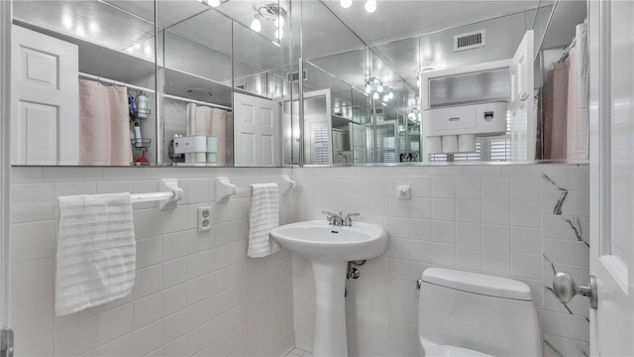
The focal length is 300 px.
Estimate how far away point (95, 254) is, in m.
0.952
